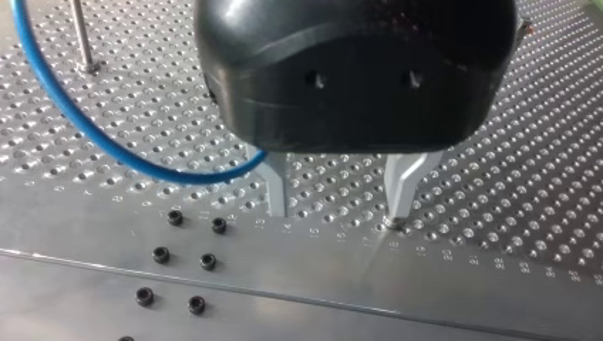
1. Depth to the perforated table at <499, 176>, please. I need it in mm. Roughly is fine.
393 mm
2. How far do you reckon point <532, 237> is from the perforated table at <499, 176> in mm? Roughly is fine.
67 mm
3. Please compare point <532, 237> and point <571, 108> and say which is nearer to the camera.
point <532, 237>
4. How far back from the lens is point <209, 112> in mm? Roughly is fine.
386 mm
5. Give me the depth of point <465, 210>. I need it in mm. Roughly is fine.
357 mm
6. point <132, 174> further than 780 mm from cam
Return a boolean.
false
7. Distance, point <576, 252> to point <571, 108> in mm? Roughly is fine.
223 mm
